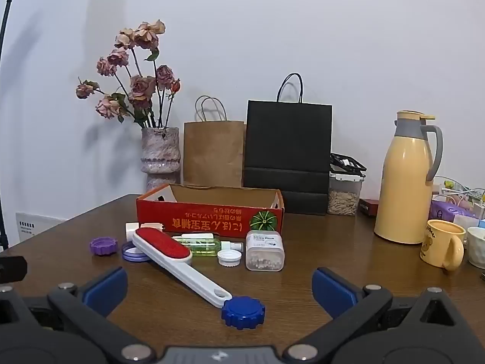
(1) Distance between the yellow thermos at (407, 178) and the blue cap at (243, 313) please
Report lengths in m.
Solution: Approx. 0.497 metres.
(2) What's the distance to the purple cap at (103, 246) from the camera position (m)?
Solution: Approx. 0.485 metres.
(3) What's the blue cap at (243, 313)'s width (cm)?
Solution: Approx. 5.4 centimetres.
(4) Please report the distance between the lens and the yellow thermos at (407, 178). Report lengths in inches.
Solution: Approx. 21.6 inches.
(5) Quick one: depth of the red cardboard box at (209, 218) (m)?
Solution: Approx. 0.613 metres.
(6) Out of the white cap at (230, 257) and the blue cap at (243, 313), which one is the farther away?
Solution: The white cap.
